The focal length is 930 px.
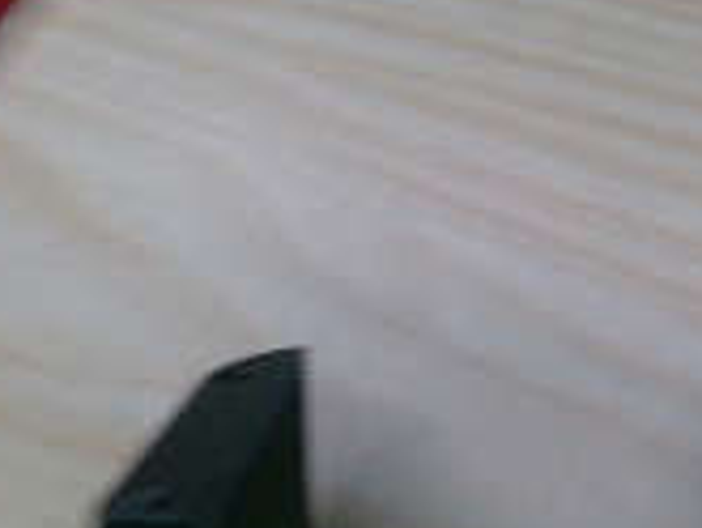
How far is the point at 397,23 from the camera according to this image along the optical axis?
0.15 m

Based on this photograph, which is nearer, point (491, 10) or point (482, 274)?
point (482, 274)

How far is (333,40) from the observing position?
15.1 cm

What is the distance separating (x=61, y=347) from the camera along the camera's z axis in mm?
125

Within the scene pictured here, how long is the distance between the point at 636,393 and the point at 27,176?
0.302ft

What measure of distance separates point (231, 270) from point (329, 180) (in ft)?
0.06

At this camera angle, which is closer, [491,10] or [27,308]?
[27,308]

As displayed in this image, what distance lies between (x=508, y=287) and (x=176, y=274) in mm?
45

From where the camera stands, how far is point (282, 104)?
0.475 ft

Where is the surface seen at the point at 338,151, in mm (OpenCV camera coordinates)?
(-1, -16, 138)

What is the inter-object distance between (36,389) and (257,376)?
4.7 cm

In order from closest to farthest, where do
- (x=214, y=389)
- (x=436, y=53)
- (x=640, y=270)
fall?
1. (x=214, y=389)
2. (x=640, y=270)
3. (x=436, y=53)

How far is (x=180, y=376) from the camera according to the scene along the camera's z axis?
0.12 metres

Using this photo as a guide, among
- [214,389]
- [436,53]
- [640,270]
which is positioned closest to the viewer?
[214,389]

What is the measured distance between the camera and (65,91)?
151mm

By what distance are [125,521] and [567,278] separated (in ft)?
0.24

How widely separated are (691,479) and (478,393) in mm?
28

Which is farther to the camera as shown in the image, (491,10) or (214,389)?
(491,10)

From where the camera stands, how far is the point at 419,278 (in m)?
0.12

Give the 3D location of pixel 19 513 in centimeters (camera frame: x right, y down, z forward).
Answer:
(-3.9, 3.0, 11.3)

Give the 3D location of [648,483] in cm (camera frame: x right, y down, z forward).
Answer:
(3.5, 2.6, 10.5)

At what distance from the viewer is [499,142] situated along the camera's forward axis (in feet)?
0.45

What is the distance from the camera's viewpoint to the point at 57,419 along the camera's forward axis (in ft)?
0.39
